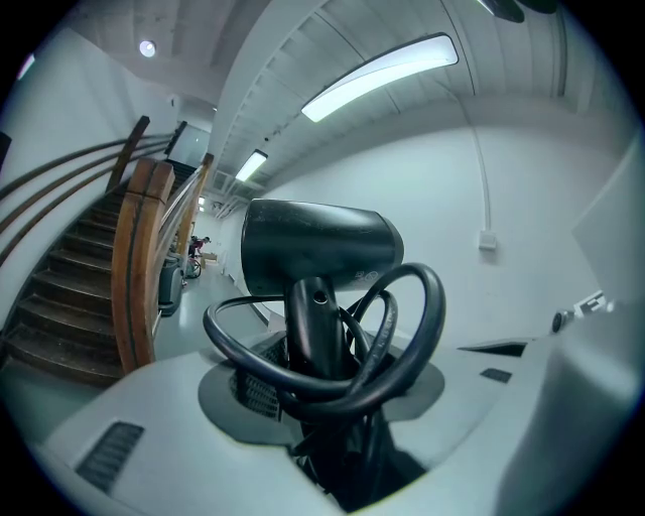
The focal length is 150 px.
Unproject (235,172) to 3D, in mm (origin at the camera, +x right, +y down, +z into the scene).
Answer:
(-2101, -2036, 3080)

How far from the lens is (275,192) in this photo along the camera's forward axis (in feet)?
9.257

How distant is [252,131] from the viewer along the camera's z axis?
1778mm

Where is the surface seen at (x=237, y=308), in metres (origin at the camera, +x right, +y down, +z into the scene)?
(-1.497, 0.897, 2.385)

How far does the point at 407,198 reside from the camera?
3.263ft

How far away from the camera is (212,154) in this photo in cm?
204.0

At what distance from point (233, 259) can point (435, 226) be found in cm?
482.6

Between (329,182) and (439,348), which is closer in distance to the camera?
(439,348)

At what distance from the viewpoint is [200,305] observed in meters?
2.032

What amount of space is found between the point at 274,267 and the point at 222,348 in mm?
57

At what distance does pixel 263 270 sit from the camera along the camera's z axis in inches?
3.89

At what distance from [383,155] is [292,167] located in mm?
1852

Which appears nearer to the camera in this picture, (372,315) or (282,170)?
(372,315)

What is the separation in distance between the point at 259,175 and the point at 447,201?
144.75 inches

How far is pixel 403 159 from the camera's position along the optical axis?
104.9cm

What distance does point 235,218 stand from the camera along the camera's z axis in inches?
185.73

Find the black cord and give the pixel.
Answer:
(411, 350)

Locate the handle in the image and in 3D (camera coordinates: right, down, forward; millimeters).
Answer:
(314, 333), at (-5, 49, 92)

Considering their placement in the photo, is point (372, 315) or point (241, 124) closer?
point (372, 315)

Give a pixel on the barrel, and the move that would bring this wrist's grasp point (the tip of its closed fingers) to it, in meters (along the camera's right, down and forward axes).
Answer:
(317, 247), offset (-0.011, -0.060, -0.008)
